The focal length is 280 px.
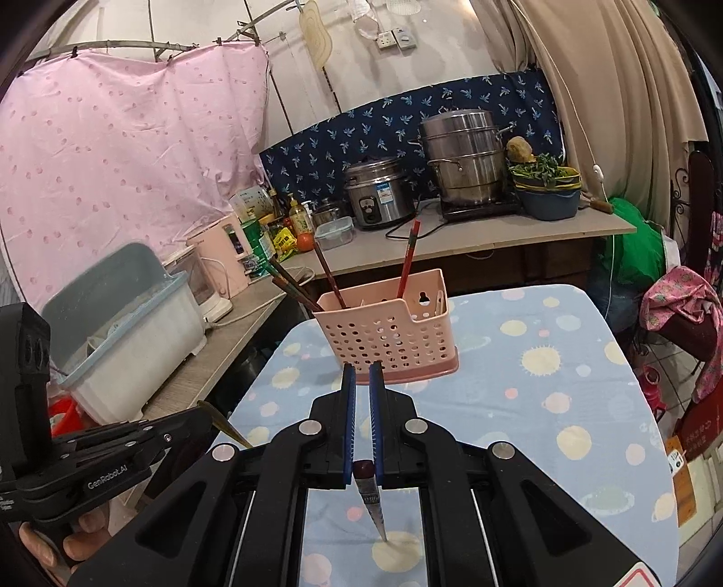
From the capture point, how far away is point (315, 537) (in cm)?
23.5

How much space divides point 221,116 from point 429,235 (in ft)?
3.42

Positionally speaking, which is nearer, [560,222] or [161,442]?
[161,442]

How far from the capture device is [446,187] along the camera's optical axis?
33.50 inches

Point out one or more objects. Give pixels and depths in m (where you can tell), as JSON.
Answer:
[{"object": "pink perforated utensil caddy", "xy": [393, 334], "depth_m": 0.378}, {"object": "dark red chopstick", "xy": [366, 472]}, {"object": "thin golden utensil", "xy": [224, 425], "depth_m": 0.169}]

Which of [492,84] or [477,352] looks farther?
[492,84]

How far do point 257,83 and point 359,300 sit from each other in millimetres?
1369

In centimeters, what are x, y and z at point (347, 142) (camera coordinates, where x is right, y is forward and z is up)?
(-7.4, 113.4, 73.8)

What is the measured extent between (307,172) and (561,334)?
1286mm

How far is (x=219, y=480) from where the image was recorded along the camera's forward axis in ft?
0.18

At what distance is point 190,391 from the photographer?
455 millimetres

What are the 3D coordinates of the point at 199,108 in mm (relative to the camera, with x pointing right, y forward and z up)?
(-709, 832, 847)

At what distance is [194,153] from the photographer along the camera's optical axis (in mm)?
869

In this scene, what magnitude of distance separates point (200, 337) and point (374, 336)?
45.1cm

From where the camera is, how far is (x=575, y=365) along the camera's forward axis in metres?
0.31

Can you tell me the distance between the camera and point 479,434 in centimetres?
29.3

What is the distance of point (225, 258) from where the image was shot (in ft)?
2.65

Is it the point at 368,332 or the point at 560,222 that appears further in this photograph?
the point at 560,222
